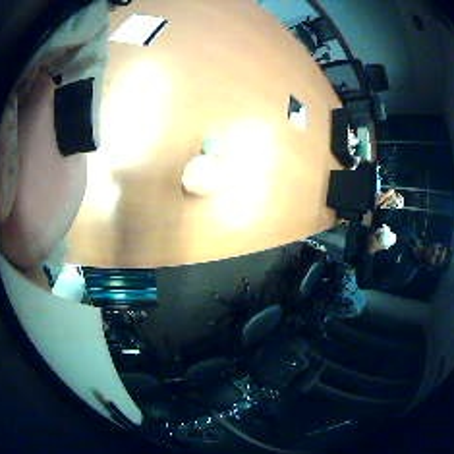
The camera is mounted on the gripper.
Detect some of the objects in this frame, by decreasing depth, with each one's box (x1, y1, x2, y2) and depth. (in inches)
1. gray chair: [299, 261, 326, 299], 64.2 in
2. white round object: [182, 155, 222, 195], 12.6 in

